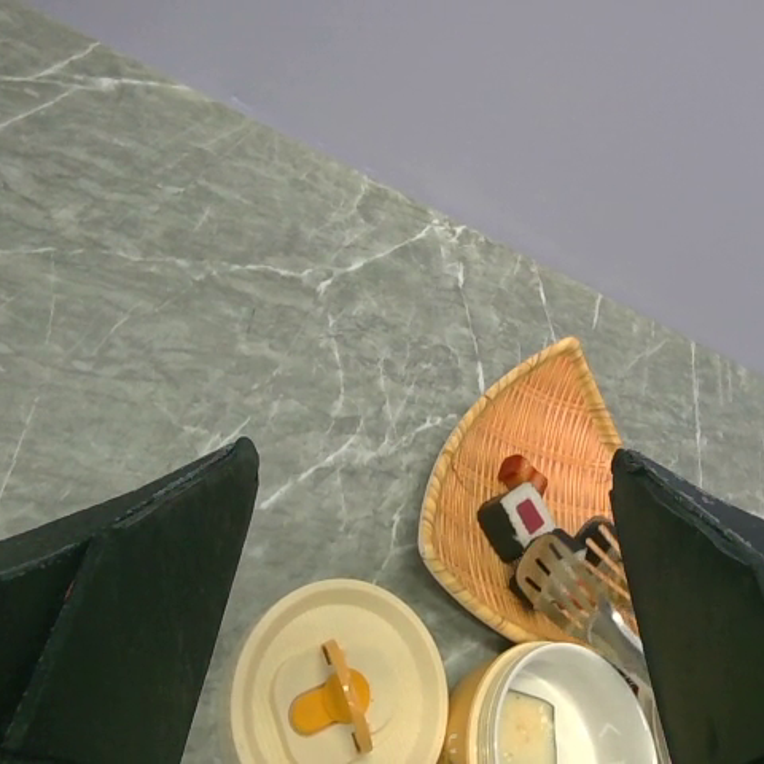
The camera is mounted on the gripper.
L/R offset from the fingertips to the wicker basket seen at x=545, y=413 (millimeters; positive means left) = -71
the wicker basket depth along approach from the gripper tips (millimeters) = 208
